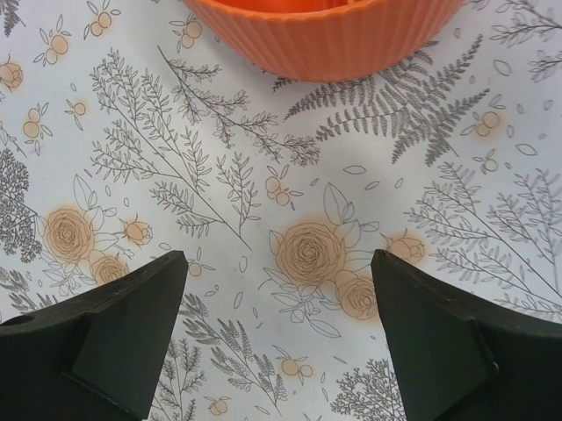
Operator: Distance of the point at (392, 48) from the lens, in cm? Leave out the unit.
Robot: 13.6
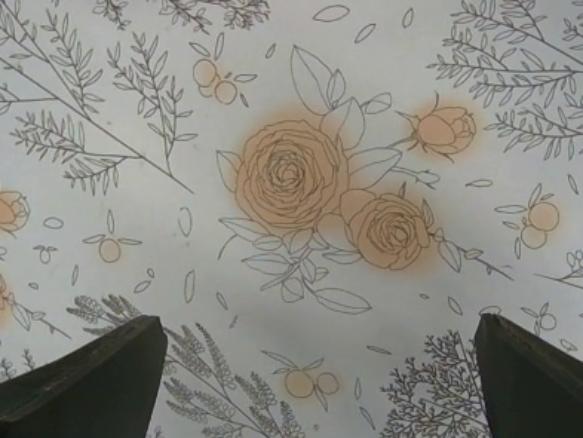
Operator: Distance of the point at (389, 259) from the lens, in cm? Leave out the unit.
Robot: 20.5
